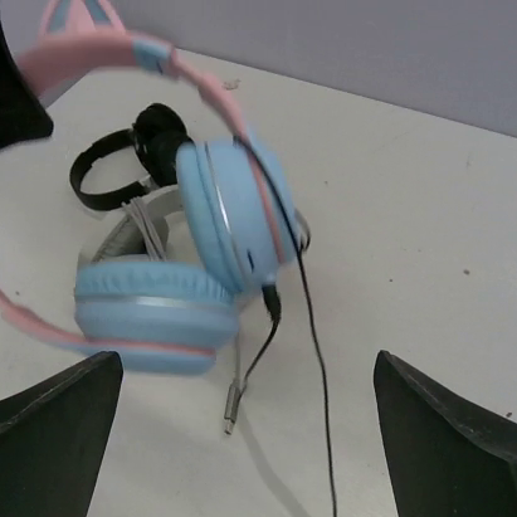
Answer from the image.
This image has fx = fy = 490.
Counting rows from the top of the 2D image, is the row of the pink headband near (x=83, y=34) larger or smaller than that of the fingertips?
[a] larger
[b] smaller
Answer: [b]
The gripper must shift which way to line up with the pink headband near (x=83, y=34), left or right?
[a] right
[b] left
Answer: [b]
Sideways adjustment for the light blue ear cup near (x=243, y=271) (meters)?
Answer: Left 0.006 m
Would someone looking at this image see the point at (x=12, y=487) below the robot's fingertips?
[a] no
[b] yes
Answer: [b]
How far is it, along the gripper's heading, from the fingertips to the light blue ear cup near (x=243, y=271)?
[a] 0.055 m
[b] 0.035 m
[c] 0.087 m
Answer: [c]
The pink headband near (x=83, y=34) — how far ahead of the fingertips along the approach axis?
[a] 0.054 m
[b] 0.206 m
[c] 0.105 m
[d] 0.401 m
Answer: [b]
